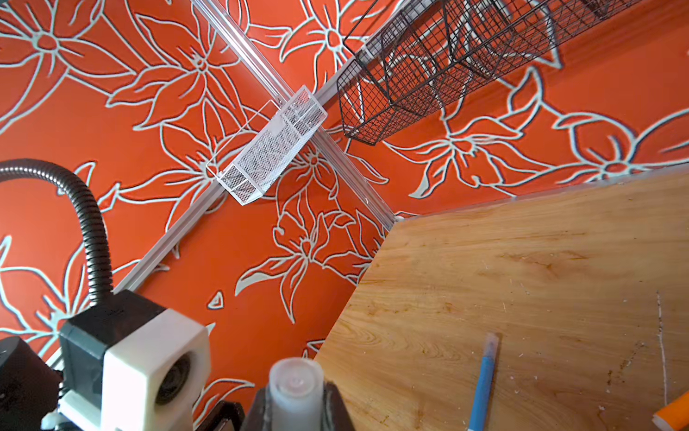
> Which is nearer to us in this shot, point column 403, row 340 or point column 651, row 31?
point column 651, row 31
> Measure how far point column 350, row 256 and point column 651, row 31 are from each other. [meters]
0.656 m
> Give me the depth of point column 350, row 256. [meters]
0.898 m
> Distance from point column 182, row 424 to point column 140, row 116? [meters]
0.685 m
